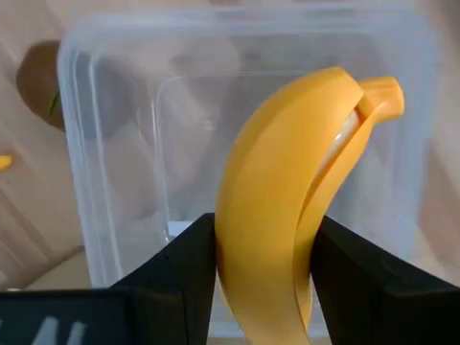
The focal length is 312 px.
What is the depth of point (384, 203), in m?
0.22
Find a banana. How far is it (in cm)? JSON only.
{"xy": [292, 182], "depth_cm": 7.8}
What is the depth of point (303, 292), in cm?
9.2
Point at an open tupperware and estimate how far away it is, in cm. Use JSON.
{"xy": [125, 144], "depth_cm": 22.6}
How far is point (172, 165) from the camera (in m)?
0.23
